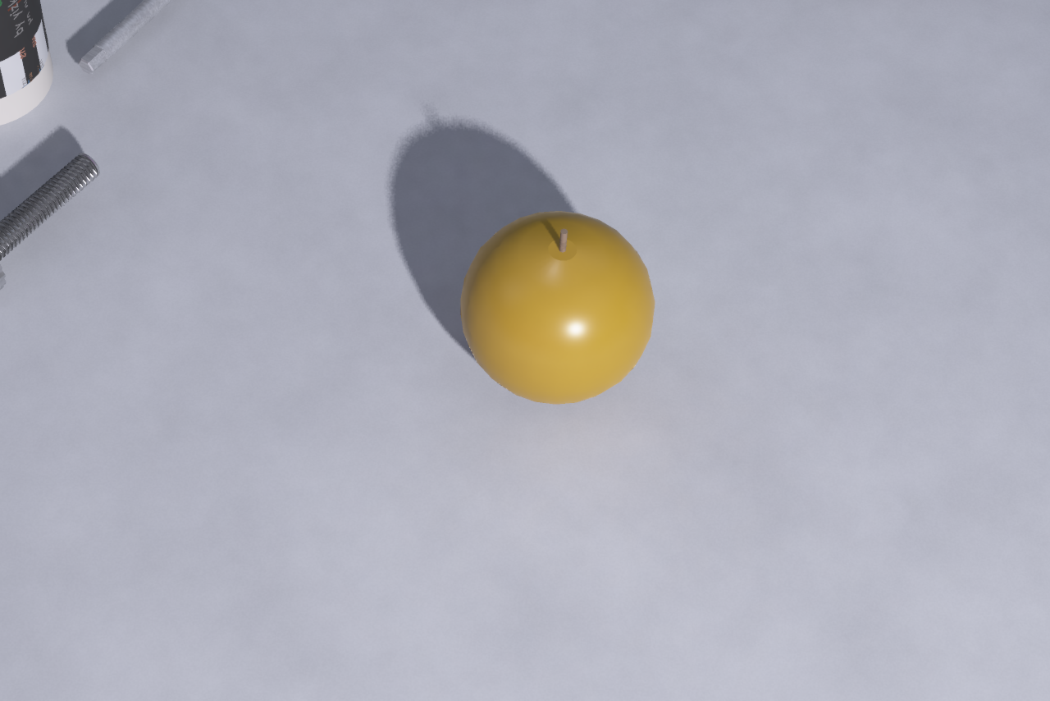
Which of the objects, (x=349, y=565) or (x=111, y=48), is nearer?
(x=349, y=565)

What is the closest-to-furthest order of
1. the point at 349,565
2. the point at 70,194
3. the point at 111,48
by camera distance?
the point at 349,565 < the point at 70,194 < the point at 111,48

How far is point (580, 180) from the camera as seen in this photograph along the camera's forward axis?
857 mm

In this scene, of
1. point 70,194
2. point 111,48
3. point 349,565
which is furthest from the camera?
point 111,48

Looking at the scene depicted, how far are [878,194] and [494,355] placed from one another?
0.673ft

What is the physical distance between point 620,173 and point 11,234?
25.0cm

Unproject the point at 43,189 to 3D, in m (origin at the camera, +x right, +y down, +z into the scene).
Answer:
(-0.192, -0.064, 0.816)

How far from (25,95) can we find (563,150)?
0.228 meters

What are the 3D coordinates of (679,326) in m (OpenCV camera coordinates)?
(0.061, -0.010, 0.811)

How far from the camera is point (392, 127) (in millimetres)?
870

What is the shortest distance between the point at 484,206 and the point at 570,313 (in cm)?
12.4

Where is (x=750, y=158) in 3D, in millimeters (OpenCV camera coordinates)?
(96, -82, 868)

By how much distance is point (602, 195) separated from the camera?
85.2cm

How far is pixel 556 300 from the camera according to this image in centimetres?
73.6

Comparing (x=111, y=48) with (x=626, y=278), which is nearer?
(x=626, y=278)

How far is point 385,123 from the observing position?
0.872 meters

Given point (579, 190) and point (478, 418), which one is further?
point (579, 190)

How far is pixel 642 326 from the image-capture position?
75.4 centimetres

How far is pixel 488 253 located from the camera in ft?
2.479

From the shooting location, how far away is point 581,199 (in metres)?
0.850

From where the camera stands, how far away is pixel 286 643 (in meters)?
0.718

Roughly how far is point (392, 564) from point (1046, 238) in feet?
1.021

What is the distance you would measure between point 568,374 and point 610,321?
2.5 cm
